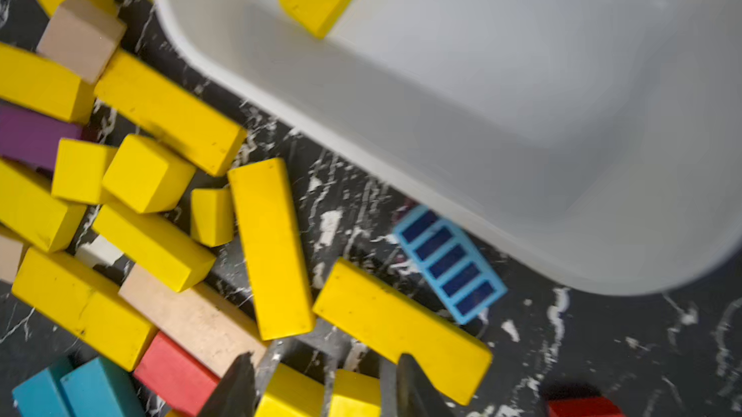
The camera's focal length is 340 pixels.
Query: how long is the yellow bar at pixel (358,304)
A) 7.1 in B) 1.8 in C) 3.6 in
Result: C
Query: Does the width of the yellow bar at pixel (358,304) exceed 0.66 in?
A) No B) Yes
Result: B
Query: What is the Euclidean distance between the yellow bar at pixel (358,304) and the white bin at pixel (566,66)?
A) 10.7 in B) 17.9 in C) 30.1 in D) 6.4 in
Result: D
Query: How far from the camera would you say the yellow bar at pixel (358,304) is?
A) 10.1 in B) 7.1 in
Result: B
